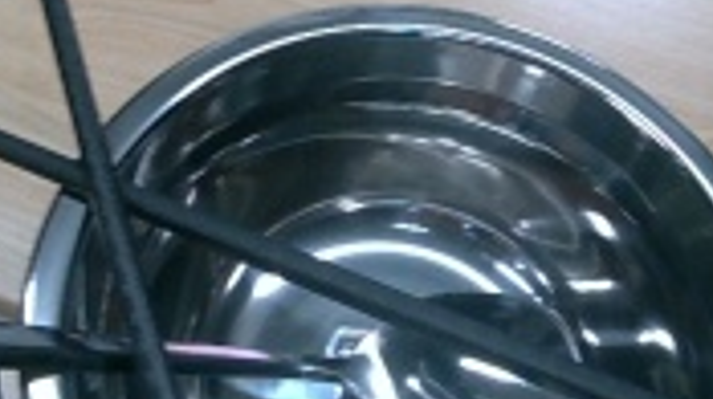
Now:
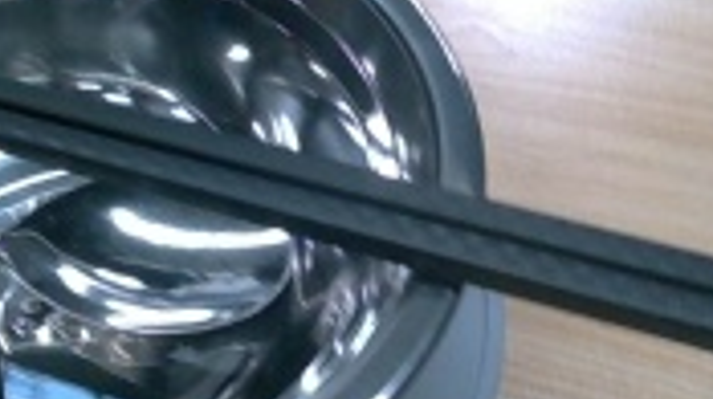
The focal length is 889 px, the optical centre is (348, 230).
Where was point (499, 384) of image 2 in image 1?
out of view
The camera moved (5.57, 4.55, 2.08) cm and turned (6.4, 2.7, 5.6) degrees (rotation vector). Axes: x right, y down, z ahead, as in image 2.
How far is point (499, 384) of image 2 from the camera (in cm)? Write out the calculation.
Match in image 1: out of view, so can't triangulate
Depth ≈ 16.9 cm
